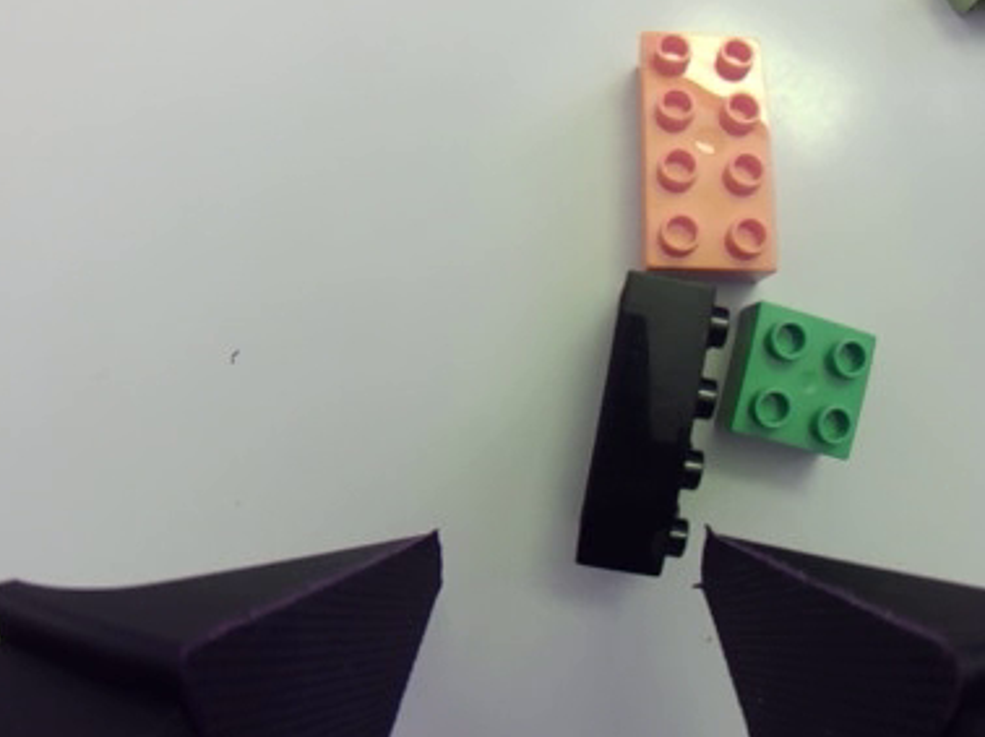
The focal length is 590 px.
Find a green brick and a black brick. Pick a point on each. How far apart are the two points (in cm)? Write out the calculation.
Green brick: pixel (803, 384), depth ≈ 13.0 cm
Black brick: pixel (647, 425), depth ≈ 12.3 cm
Offset across the image ≈ 3.9 cm
Depth offset = 13.0 − 12.3 = 0.7 cm
Straight-line distance = √(offset across the image² + depth offset²) = √(3.9² + 0.7²) = 4.0 cm
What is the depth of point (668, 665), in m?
0.154
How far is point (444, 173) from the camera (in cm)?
15.2
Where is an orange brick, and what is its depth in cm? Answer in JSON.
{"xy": [707, 147], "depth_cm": 12.9}
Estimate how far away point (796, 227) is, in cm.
14.7
